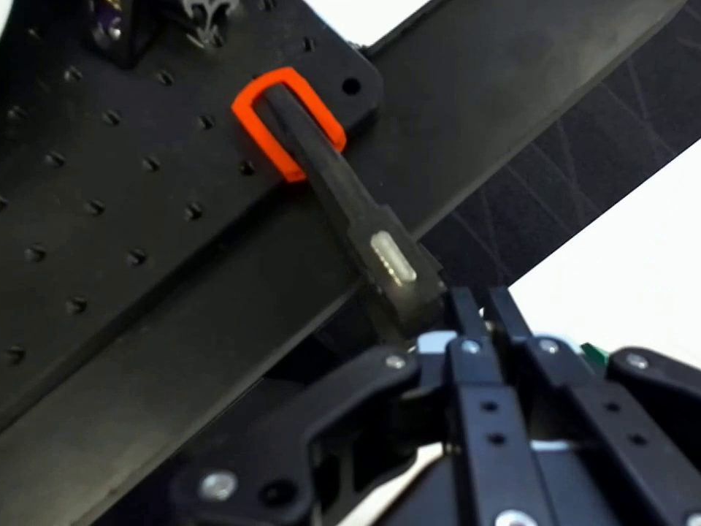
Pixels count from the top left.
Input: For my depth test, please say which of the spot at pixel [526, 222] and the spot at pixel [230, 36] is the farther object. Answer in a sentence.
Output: Measured from the camera, the farther of the spot at pixel [526, 222] and the spot at pixel [230, 36] is the spot at pixel [526, 222].
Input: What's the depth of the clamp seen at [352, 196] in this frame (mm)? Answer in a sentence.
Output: The distance from the camera to the clamp seen at [352, 196] comes out to 166 millimeters.
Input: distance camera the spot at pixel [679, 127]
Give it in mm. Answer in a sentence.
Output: The spot at pixel [679, 127] lies at roughly 1269 millimeters from the camera.
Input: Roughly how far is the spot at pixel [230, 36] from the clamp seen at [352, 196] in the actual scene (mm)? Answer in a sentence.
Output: Taking depth into account, the spot at pixel [230, 36] and the clamp seen at [352, 196] are 98 millimeters apart.
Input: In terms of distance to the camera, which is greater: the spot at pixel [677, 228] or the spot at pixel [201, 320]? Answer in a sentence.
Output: Of the two, the spot at pixel [677, 228] and the spot at pixel [201, 320], the farther is the spot at pixel [677, 228].
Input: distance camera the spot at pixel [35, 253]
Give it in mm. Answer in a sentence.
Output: The image puts the spot at pixel [35, 253] at a depth of 197 millimeters.
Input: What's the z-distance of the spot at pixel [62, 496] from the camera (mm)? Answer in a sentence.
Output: The spot at pixel [62, 496] has a depth from the camera of 188 millimeters.
